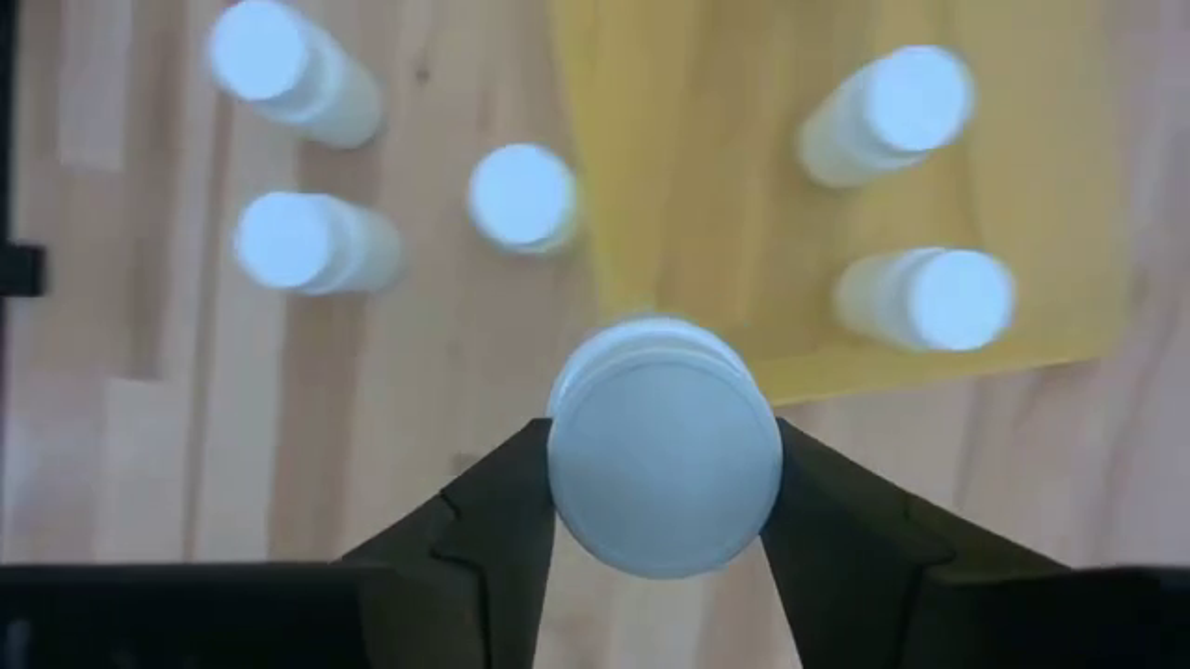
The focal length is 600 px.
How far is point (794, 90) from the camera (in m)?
0.27
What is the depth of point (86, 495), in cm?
30.1
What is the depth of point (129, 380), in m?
0.30
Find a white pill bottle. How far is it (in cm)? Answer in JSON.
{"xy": [664, 446], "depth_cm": 8.9}
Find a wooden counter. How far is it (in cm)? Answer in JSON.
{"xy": [151, 372], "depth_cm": 29.6}
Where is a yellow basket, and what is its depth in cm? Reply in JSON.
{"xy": [724, 168], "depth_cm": 27.9}
